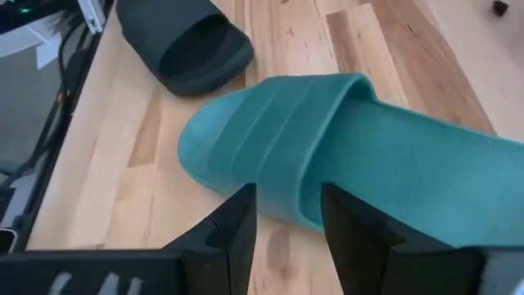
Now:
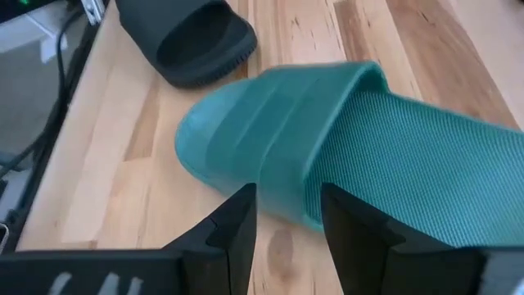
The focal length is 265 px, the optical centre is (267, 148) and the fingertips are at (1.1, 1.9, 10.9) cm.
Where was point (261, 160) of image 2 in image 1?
[261, 163]
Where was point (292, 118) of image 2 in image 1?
[289, 126]
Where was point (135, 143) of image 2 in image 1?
[138, 150]
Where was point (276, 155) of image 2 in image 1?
[274, 158]
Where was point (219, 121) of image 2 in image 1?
[220, 129]
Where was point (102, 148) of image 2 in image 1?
[106, 155]
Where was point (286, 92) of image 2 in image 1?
[282, 100]
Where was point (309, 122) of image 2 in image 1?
[305, 130]
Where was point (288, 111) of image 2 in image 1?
[285, 118]
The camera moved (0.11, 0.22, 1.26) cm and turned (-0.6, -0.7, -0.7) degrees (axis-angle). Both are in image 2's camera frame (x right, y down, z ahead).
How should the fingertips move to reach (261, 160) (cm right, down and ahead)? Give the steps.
In image 1: (261, 163)
Lens distortion: small
Without the rotation = (261, 163) rotated by (0.6, 0.7, 0.7) degrees = (264, 160)
Parallax in x = 264 − 261 = 3 px, too small to triangulate
Depth ≈ 13.9 cm
Right of the camera = (x − centre x) × depth ÷ focal length = (261 − 267) × 13.9 ÷ 265 = -0.3 cm
Down from the camera = (y − centre y) × depth ÷ focal length = (160 − 148) × 13.9 ÷ 265 = 0.6 cm
From the fingertips = (right, down, depth) − fingertips = (-0.3, 0.6, 13.9) − (1.1, 1.9, 10.9) = (-1.4, -1.3, 3.0) cm
Between the fingers? no
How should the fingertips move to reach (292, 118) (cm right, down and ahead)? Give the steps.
In image 1: (289, 126)
Lens distortion: small
Without the rotation = (289, 126) rotated by (0.6, 0.7, 0.7) degrees = (293, 123)
Parallax in y = 123 − 118 = 5 px, too small to triangulate
Depth ≈ 14.0 cm
Right of the camera = (x − centre x) × depth ÷ focal length = (292 − 267) × 14.0 ÷ 265 = 1.3 cm
Down from the camera = (y − centre y) × depth ÷ focal length = (118 − 148) × 14.0 ÷ 265 = -1.6 cm
From the fingertips = (right, down, depth) − fingertips = (1.3, -1.6, 14.0) − (1.1, 1.9, 10.9) = (0.2, -3.5, 3.1) cm
Between the fingers? no
